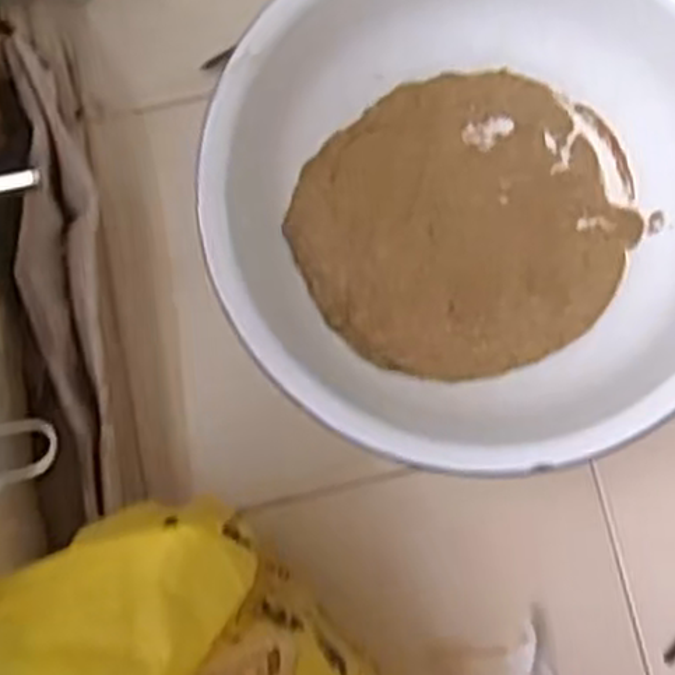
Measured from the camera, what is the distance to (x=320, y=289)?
0.689 metres

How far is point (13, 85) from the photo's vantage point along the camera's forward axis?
682mm

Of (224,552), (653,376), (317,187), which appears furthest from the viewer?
(317,187)

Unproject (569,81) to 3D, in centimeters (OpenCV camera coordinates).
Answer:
(17.1, -18.9, 70.6)

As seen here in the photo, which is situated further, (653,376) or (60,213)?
(60,213)

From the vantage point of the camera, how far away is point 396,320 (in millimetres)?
683

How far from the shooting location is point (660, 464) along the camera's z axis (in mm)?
680

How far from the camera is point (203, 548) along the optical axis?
498 mm

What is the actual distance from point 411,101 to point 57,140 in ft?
0.816

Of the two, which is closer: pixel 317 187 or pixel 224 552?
pixel 224 552

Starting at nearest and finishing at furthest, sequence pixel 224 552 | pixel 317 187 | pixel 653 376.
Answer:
1. pixel 224 552
2. pixel 653 376
3. pixel 317 187

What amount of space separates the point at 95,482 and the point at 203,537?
0.156m

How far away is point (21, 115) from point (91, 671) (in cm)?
39.4

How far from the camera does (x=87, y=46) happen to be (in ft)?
2.460

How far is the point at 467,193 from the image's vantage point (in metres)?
0.700

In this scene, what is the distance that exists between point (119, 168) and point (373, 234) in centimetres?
20.2

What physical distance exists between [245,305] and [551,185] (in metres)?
0.244

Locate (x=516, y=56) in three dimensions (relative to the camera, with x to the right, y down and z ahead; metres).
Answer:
(0.132, -0.208, 0.710)

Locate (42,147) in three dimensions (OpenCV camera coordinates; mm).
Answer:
(-198, -130, 684)

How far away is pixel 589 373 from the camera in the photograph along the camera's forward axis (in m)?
0.654

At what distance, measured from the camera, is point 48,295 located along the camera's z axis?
690 millimetres

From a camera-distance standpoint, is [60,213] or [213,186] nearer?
[213,186]

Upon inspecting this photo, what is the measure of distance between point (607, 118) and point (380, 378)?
0.824ft
